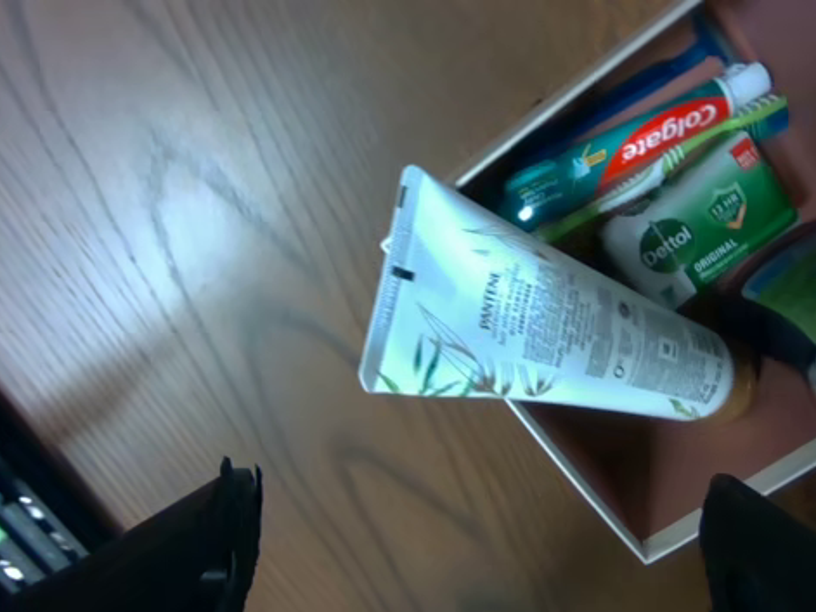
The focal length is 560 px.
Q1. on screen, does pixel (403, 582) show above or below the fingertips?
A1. Below

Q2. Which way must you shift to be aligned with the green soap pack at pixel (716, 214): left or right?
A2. Right

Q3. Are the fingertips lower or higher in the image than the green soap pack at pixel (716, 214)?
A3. Lower

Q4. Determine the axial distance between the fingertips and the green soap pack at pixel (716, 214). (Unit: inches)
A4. 7.6in

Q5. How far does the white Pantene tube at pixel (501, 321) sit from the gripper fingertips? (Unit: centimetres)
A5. 11.2cm

